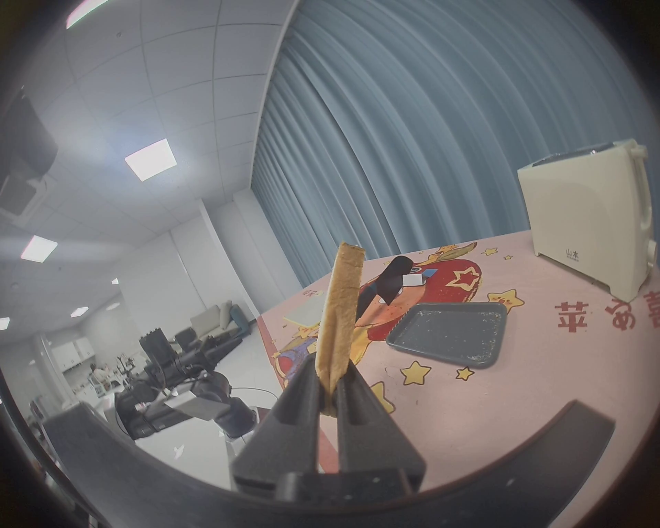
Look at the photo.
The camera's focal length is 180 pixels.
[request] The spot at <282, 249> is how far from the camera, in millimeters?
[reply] 3985
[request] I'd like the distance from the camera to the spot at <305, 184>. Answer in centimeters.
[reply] 188.4
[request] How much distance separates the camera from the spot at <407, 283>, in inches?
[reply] 15.9
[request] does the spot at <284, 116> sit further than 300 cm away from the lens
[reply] no
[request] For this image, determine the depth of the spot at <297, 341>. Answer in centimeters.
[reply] 41.9
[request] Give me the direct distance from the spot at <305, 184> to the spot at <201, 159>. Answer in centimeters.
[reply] 178.8
